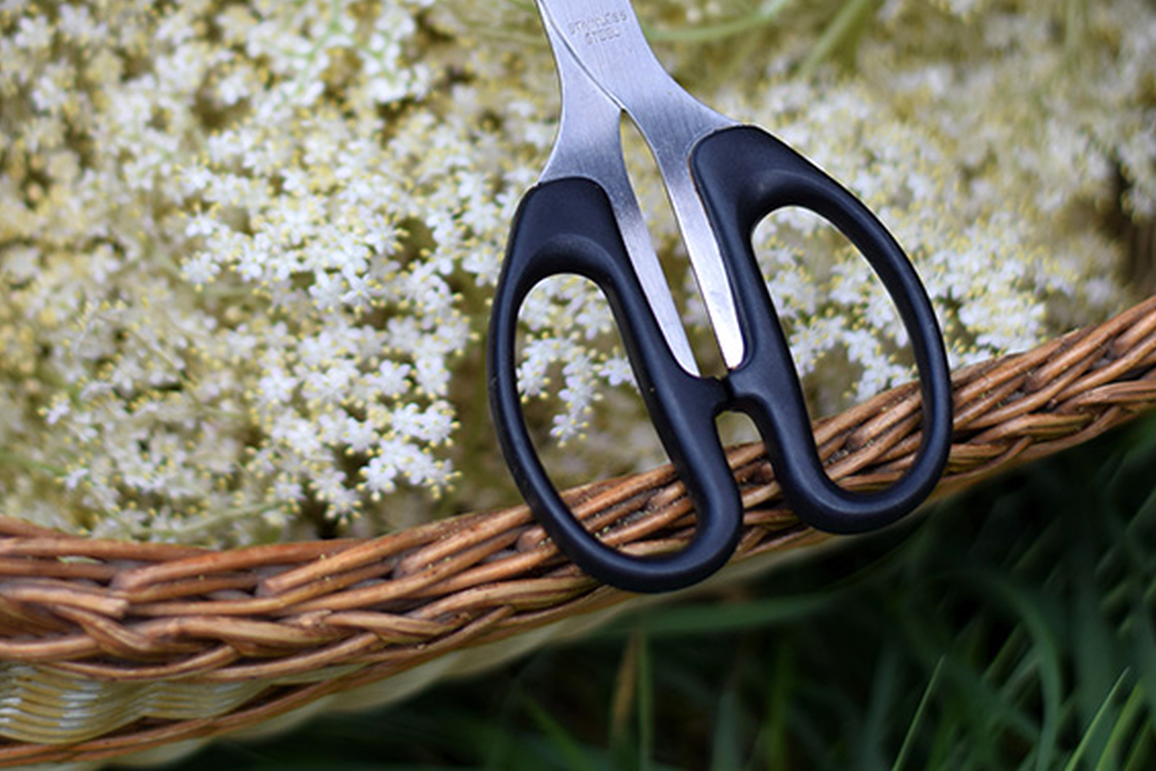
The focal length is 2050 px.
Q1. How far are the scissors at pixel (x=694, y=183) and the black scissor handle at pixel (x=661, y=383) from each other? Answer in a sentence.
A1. The scissors at pixel (x=694, y=183) and the black scissor handle at pixel (x=661, y=383) sit about 0.039 metres from each other.

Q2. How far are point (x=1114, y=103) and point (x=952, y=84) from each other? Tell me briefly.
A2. Point (x=1114, y=103) and point (x=952, y=84) sit about 0.036 metres from each other.

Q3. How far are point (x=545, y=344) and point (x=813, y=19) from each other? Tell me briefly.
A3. Point (x=545, y=344) and point (x=813, y=19) sit about 0.113 metres from each other.

